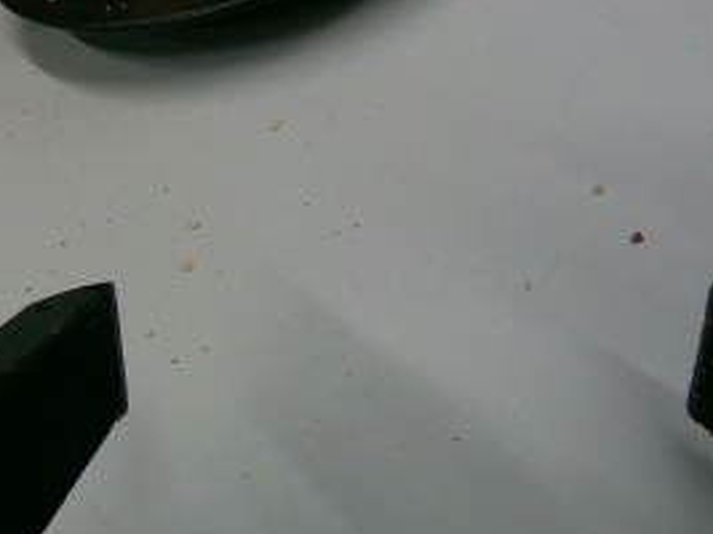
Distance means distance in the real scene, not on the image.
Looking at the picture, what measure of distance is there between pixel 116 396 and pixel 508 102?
0.124 meters

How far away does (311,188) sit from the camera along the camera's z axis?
155mm

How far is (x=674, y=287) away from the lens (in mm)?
119

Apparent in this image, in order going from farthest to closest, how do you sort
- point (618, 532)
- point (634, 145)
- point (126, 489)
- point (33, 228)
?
point (33, 228) → point (634, 145) → point (126, 489) → point (618, 532)

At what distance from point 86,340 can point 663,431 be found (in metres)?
0.098

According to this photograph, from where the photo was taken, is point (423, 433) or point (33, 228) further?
point (33, 228)

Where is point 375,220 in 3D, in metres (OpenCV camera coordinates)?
(0.005, -0.012, 0.145)

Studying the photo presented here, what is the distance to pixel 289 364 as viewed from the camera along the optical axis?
0.419 feet

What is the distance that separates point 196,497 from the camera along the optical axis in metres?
0.116

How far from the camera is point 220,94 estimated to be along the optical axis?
18.5 cm

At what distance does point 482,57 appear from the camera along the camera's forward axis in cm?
17.0

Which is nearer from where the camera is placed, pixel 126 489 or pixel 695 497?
pixel 695 497

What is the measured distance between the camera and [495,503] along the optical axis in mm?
104

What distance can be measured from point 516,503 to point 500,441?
0.43 inches

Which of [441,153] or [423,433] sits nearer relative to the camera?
[423,433]

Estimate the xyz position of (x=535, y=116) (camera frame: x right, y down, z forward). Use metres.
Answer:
(0.047, -0.040, 0.153)

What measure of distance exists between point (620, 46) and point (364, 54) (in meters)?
0.075

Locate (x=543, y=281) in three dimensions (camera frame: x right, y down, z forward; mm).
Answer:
(40, 3, 126)

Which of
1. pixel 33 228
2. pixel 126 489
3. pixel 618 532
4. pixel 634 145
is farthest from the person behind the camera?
pixel 33 228

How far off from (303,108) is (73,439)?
12.3 centimetres

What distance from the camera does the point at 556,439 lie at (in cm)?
10.8

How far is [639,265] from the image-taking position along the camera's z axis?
4.87 inches

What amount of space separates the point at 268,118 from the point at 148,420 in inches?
3.67
